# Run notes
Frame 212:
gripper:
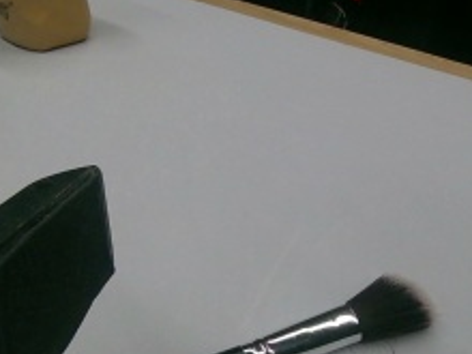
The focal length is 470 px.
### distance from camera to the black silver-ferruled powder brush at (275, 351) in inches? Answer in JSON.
{"value_in": 7}

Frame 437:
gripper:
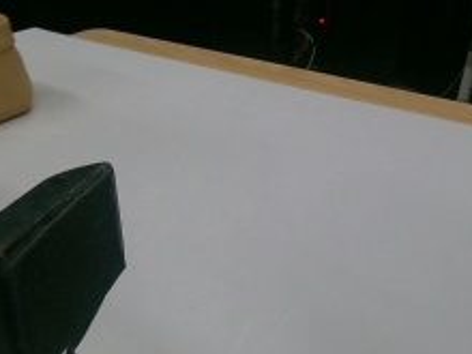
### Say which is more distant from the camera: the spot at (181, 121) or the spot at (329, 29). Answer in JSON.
{"value": "spot at (329, 29)"}

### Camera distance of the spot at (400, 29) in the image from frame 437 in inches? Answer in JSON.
{"value_in": 60}

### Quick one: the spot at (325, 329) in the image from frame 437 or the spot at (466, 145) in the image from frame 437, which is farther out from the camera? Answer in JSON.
{"value": "spot at (466, 145) in the image from frame 437"}

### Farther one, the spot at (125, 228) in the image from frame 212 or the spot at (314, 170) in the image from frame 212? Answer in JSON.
{"value": "spot at (314, 170) in the image from frame 212"}

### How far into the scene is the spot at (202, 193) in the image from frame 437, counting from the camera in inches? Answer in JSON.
{"value_in": 12}

